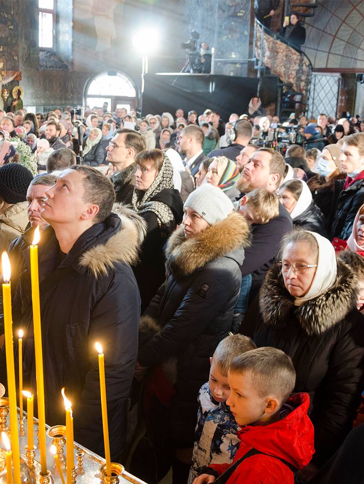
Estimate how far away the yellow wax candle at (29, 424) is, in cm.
139.2
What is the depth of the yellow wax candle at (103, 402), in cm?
129.5
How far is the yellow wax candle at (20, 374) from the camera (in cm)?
148.5
